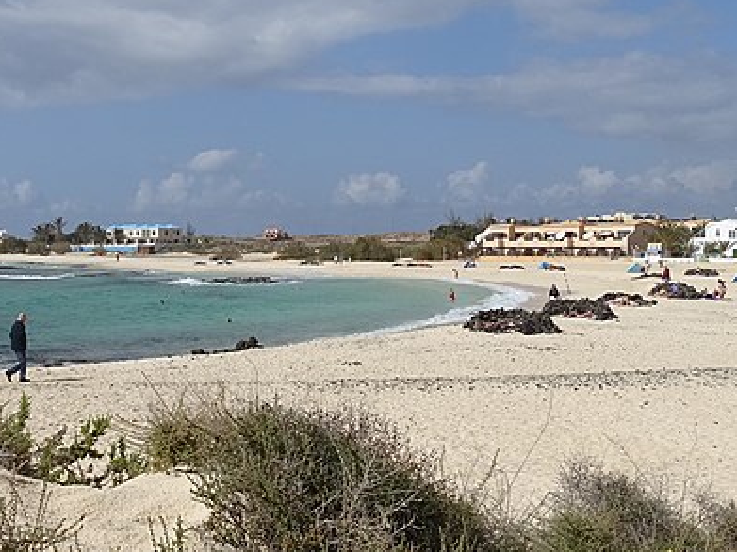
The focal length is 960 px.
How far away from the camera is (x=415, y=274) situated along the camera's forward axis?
74181 mm

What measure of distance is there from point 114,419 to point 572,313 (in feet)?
75.9

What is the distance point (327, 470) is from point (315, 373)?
51.8 ft

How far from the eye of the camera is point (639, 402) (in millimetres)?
15713

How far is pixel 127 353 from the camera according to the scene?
2510 cm

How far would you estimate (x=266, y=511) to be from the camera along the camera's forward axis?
360 cm

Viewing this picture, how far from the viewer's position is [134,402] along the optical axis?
1495 centimetres

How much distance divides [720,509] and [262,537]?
126 inches

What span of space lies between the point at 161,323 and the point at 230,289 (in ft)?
77.8

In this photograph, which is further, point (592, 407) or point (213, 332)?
point (213, 332)

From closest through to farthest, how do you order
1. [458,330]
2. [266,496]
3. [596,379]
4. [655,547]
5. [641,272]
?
1. [266,496]
2. [655,547]
3. [596,379]
4. [458,330]
5. [641,272]

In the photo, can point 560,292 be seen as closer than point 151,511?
No

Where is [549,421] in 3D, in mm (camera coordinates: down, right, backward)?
(1993, 2434, -13649)

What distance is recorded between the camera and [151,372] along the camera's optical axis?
19.6 metres

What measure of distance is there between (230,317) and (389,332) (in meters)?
9.20

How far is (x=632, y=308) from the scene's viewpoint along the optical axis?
37468 mm

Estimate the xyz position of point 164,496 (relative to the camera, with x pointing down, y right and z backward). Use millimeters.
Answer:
(1167, -1073, -4975)

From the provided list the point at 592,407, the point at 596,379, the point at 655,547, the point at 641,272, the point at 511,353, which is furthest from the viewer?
the point at 641,272

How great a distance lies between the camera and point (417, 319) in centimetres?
3608

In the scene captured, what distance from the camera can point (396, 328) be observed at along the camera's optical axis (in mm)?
31831

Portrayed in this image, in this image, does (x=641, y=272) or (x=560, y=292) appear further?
(x=641, y=272)

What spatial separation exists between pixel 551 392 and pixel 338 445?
12957 millimetres

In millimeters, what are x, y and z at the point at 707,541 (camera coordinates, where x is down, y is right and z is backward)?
(1187, 1492, -4543)
